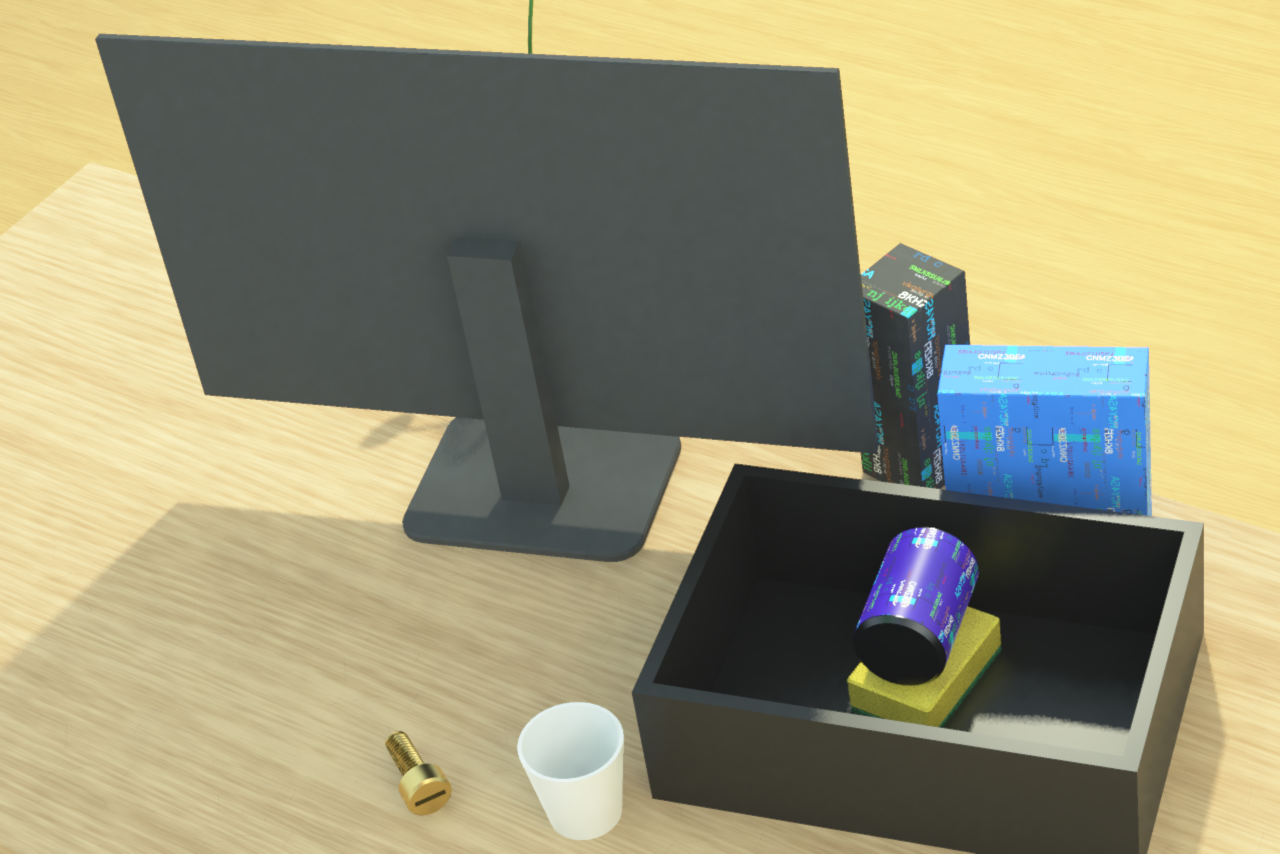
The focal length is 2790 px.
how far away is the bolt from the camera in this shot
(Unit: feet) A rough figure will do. 7
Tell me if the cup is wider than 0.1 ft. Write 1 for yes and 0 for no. 1
